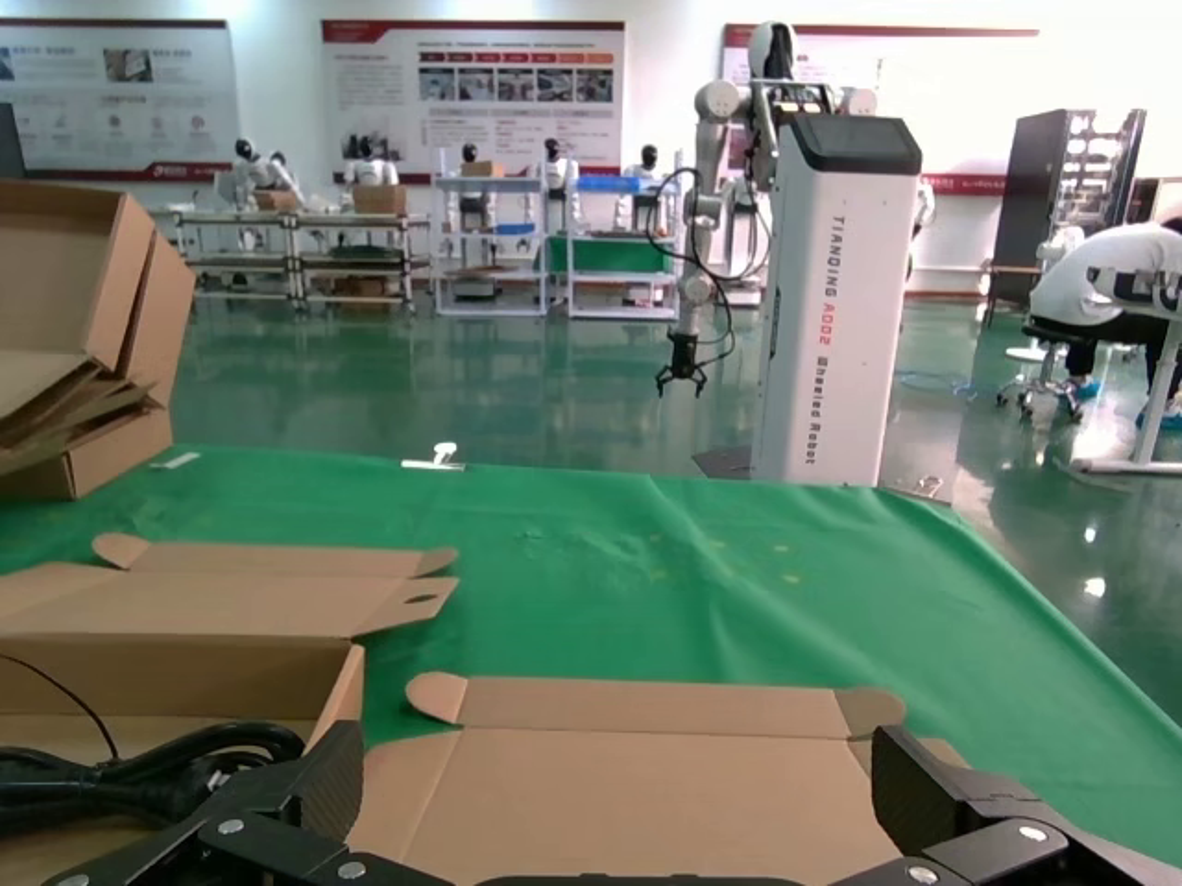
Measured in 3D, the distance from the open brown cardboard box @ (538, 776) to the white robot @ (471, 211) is 587.1 cm.
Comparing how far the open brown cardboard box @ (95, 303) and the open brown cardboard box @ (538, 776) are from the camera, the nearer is the open brown cardboard box @ (538, 776).
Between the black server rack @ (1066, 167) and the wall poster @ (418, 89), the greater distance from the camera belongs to the wall poster.
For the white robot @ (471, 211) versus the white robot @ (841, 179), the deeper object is the white robot @ (471, 211).
